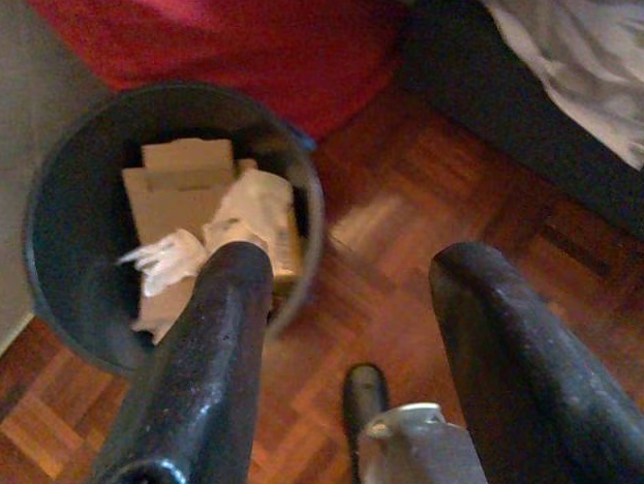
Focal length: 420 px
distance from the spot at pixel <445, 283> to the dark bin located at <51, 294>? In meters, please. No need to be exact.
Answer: approx. 0.45 metres
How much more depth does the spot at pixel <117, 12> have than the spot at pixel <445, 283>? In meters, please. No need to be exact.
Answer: approx. 0.27 metres
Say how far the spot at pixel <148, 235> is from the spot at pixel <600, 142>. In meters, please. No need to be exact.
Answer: approx. 0.55 metres
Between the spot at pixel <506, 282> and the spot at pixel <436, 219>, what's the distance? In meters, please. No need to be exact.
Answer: approx. 0.61 metres
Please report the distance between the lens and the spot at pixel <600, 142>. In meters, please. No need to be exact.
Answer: approx. 0.47 metres
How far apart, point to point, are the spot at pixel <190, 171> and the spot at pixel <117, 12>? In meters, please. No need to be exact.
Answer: approx. 0.18 metres
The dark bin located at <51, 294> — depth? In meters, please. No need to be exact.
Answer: approx. 0.42 metres
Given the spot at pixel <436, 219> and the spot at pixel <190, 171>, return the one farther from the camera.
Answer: the spot at pixel <436, 219>
